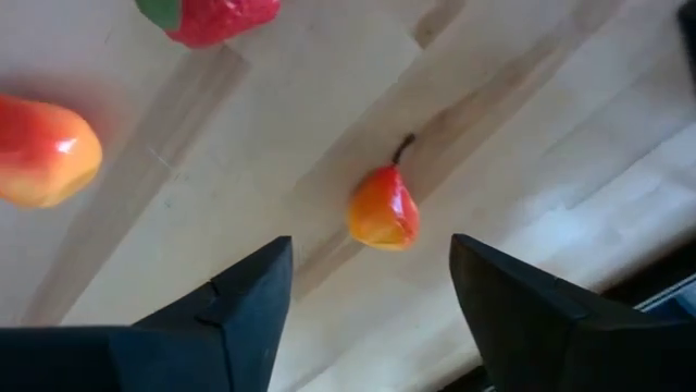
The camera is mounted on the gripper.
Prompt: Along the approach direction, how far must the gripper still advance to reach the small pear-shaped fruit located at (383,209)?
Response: about 4.2 cm

